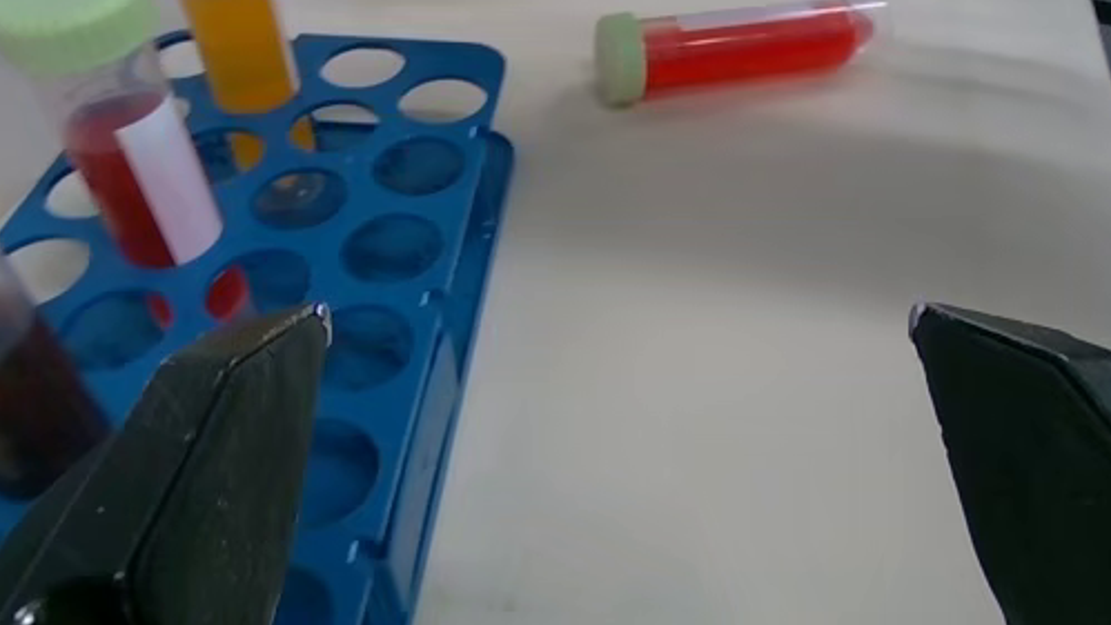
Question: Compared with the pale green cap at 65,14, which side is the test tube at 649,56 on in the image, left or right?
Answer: right

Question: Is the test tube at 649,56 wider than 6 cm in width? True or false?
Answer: false

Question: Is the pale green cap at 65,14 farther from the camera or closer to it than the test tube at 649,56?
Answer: closer

